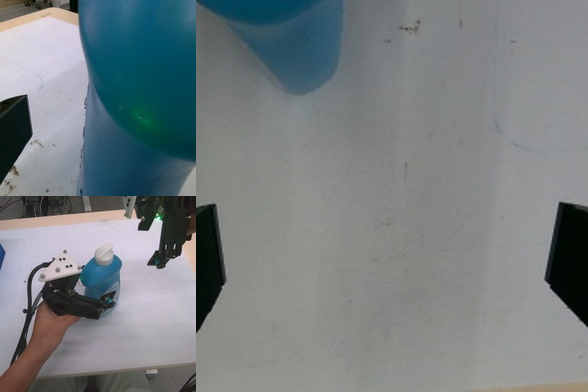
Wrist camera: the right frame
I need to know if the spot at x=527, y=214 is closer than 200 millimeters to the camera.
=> no
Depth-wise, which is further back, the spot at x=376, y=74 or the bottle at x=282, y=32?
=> spot at x=376, y=74
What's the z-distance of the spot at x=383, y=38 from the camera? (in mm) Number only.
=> 237
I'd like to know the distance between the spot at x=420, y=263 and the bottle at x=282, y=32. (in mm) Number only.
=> 205
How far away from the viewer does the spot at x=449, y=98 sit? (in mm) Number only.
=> 253
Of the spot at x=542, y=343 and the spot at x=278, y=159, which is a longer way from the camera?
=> spot at x=542, y=343
